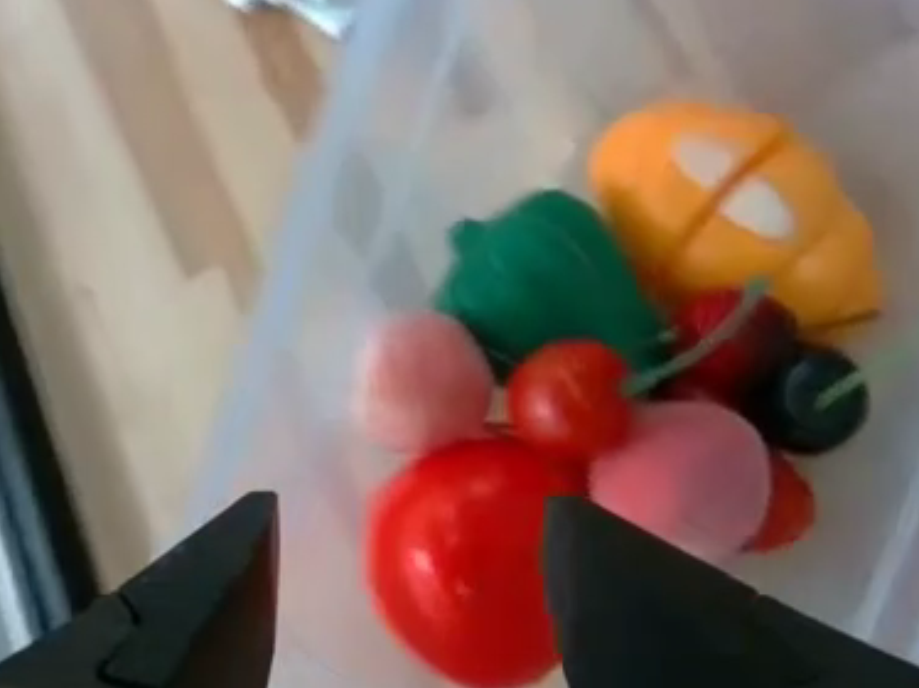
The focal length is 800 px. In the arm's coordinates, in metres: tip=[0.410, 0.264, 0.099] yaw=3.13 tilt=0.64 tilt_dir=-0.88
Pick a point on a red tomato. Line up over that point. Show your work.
Red tomato: pixel (458, 559)
Spot straight below the gripper: (525, 521)
Gap right in the picture ≈ -0.013 m
Gap up in the picture ≈ -0.007 m
Picture right, in the arm's axes = (cos(yaw), sin(yaw)) = (cos(3.13), sin(3.13)) = (-1.000, 0.012)
Picture up, in the arm's axes = (-sin(yaw), cos(yaw)) = (-0.012, -1.000)
Move = gap right × picture right + gap up × picture up = -0.013 × (-1.000, 0.012) + (-0.007) × (-0.012, -1.000) = (0.013, 0.007) m
Goal = tip + move = (0.410, 0.264) + (0.013, 0.007) = (0.423, 0.271) m
Distance to move = √(0.013² + 0.007²) = 0.015 m
Lined up already (within 0.02 m)? 0.015 < 0.02, so yes
